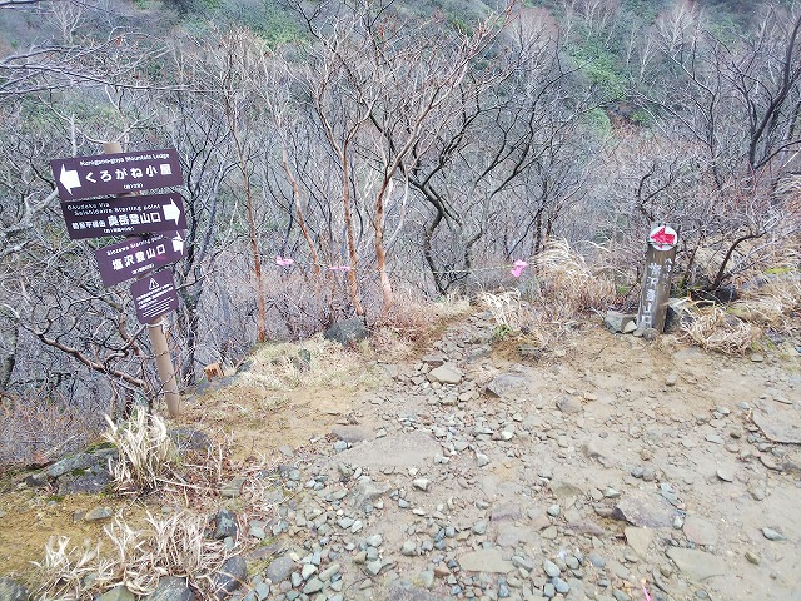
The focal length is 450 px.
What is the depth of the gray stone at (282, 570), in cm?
248.8
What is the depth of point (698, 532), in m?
2.578
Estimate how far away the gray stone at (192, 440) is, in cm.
337.9
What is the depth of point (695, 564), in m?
2.391
